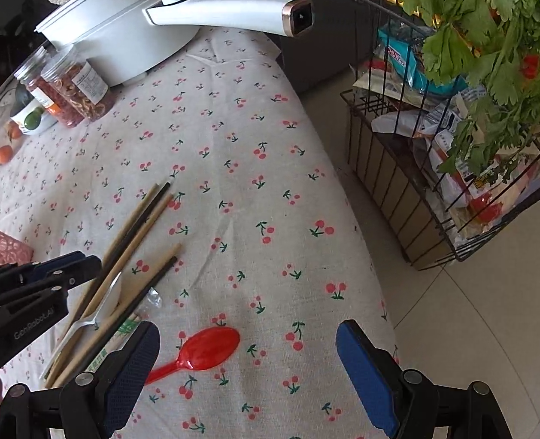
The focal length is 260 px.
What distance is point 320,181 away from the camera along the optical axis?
0.677ft

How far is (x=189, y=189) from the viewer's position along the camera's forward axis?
0.741 feet

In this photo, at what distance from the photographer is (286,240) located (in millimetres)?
188

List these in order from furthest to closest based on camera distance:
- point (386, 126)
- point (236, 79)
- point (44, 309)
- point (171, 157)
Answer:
point (386, 126)
point (236, 79)
point (171, 157)
point (44, 309)

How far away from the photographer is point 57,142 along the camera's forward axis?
0.311 metres

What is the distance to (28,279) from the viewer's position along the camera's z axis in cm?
13.4

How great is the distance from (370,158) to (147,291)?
37.5 centimetres

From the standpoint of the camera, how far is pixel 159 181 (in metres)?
0.236

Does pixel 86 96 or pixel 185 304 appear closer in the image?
pixel 185 304

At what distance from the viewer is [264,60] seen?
29.5cm

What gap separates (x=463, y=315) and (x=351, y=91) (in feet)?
1.578

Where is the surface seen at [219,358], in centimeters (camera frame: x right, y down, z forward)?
(-3.3, 9.3, 15.7)

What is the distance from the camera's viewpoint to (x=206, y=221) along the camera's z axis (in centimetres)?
20.8

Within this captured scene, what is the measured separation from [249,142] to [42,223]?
11.01 inches

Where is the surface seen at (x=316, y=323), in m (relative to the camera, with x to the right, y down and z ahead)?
(0.031, 0.066, 0.160)

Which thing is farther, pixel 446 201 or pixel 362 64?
pixel 362 64

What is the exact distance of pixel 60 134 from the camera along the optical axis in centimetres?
31.8

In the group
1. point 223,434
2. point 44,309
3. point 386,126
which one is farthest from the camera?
point 386,126

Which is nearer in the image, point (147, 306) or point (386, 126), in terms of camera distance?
point (147, 306)

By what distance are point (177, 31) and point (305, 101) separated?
0.446m

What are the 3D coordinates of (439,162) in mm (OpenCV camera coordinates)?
(189, -70, 247)

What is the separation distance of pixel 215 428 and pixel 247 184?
188 millimetres

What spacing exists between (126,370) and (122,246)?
16.6 cm
